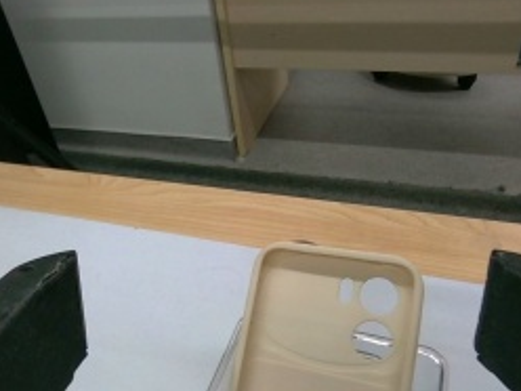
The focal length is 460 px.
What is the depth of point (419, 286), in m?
0.203
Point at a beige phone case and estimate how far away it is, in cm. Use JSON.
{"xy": [332, 314], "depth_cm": 22.1}
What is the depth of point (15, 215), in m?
0.457
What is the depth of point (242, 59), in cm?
140.3
